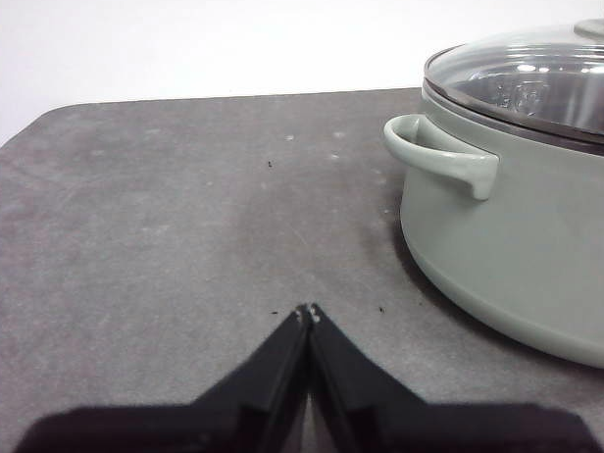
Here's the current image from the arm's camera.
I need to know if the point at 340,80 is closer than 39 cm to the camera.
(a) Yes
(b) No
b
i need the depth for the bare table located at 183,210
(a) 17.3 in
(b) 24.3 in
a
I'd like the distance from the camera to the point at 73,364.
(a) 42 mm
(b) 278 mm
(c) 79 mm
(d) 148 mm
b
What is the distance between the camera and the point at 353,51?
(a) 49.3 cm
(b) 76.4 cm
b
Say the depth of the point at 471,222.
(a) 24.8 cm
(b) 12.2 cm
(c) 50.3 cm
a
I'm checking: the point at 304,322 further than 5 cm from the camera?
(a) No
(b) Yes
b
